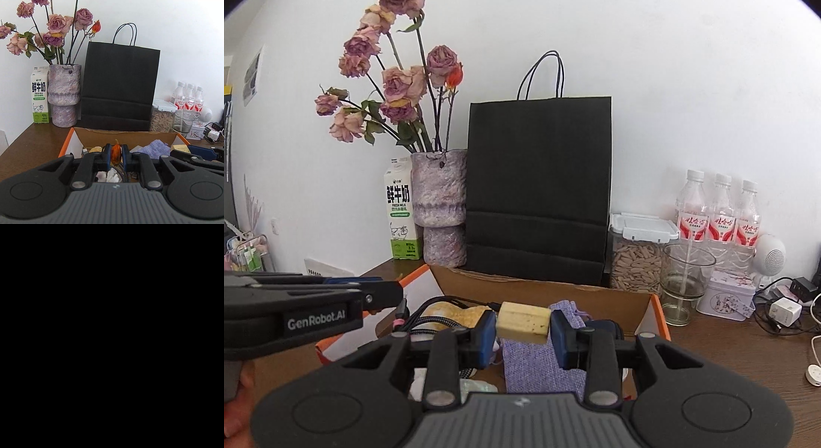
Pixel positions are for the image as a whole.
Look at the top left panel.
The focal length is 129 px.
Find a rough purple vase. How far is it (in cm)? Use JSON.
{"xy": [64, 96], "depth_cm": 42.2}
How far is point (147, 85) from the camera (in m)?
0.427
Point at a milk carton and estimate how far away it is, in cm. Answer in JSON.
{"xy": [39, 96], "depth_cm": 43.9}
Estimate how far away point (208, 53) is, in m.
0.489
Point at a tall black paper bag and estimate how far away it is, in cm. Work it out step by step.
Position in the image: (119, 86)
Endpoints: (83, 83), (154, 93)
Apparent size = √((154 − 83)² + (93 − 83)²) = 72 px
Physical size ≈ 24.9 cm
Distance = focal length × physical size / apparent size = 129 × 24.9 / 72 = 44.6 cm
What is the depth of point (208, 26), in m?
0.430
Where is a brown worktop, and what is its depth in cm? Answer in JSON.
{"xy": [31, 143], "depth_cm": 34.7}
